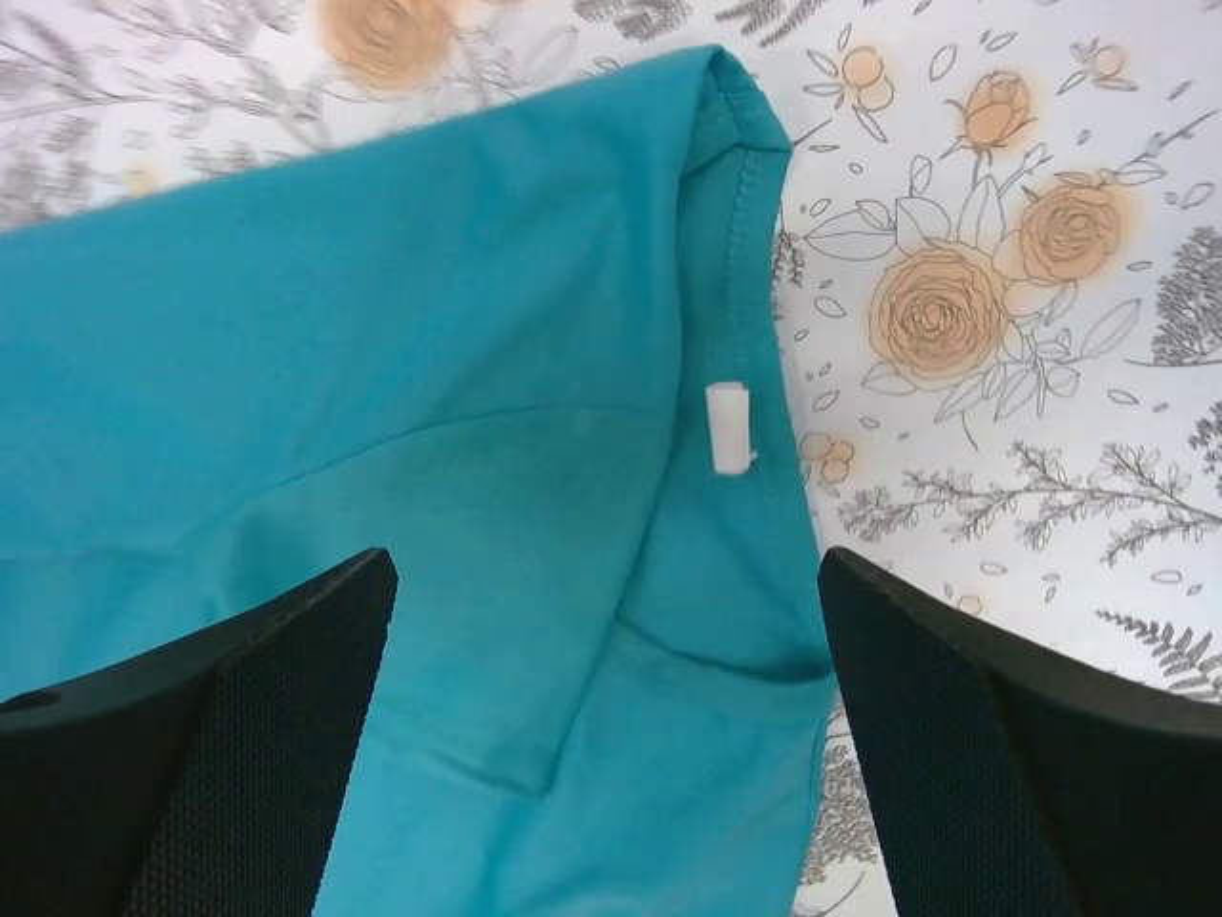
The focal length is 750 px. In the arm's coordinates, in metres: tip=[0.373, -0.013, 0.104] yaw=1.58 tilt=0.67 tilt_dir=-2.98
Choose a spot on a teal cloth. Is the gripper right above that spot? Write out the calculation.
Teal cloth: at (440, 344)
Going straight down, the gripper lands at: (642, 469)
Error right in the image ≈ -0.061 m
Error up in the image ≈ 0.039 m
Image right, in the arm's axes = (cos(yaw), sin(yaw)) = (cos(1.58), sin(1.58)) = (-0.009, 1.000)
Image up, in the arm's axes = (-sin(yaw), cos(yaw)) = (-1.000, -0.009)
Move = error right × image right + error up × image up = -0.061 × (-0.009, 1.000) + 0.039 × (-1.000, -0.009) = (-0.038, -0.061) m
New position = tip + move = (0.373, -0.013) + (-0.038, -0.061) = (0.335, -0.074) m
Distance to move = √((-0.038)² + (-0.061)²) = 0.072 m
Lined up (within 0.02 m)? 0.072 ≥ 0.02, so no
